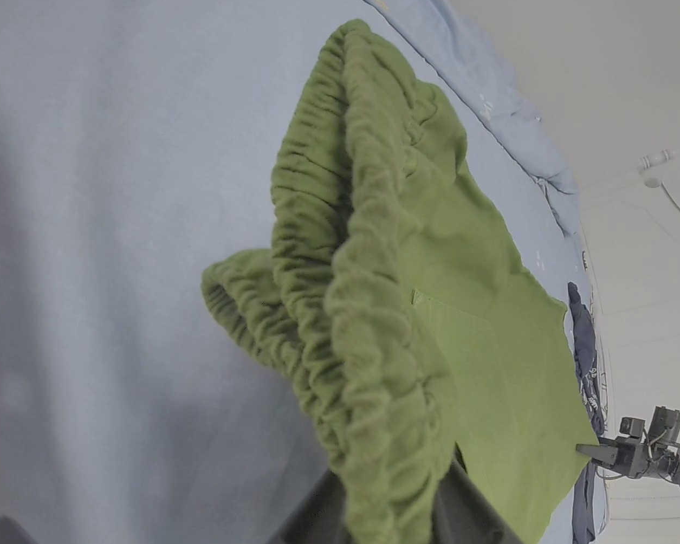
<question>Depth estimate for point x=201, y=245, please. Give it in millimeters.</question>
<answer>109 millimeters</answer>
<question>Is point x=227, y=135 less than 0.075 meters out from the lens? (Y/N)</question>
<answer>N</answer>
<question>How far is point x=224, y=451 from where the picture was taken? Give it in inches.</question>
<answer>3 inches</answer>
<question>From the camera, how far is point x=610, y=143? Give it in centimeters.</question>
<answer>91 centimeters</answer>
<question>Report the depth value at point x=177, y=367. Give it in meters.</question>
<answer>0.09 meters</answer>
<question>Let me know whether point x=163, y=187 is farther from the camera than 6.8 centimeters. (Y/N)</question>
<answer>Y</answer>
